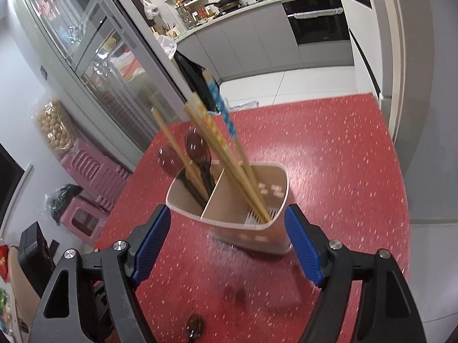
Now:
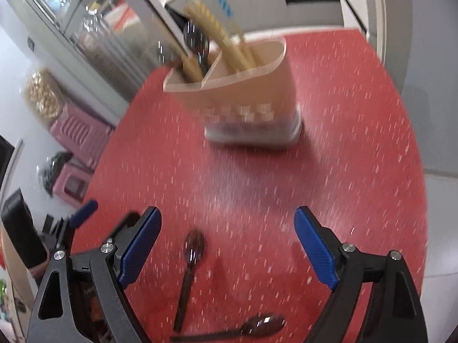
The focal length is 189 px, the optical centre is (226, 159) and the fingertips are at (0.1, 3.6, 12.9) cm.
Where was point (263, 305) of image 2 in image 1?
out of view
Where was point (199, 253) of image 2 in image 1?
[198, 333]
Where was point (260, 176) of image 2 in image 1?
[255, 280]
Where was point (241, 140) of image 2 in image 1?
[241, 244]
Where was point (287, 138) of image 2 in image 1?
[282, 251]
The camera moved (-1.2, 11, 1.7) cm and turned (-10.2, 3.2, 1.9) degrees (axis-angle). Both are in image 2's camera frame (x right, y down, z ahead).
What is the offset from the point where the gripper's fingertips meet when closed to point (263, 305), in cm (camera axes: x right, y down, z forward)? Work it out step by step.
Match in image 1: out of view, so can't triangulate
Depth by eye ≈ 16.4 cm
Right of the camera ≈ 4.2 cm
Down from the camera ≈ 16.7 cm
Offset = (right, down, depth) − fingertips = (4.2, 16.7, 16.4) − (0.1, 3.6, 12.9) = (4.1, 13.1, 3.5) cm
Is that point where the fingertips would close? no
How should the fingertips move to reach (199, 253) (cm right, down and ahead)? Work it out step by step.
Match in image 1: (198, 333)
Lens distortion: too large to triangulate
Depth by eye ≈ 22.2 cm
Right of the camera ≈ -3.6 cm
Down from the camera ≈ 12.4 cm
Offset = (right, down, depth) − fingertips = (-3.6, 12.4, 22.2) − (0.1, 3.6, 12.9) = (-3.7, 8.8, 9.3) cm
Is that point where the fingertips would close? no
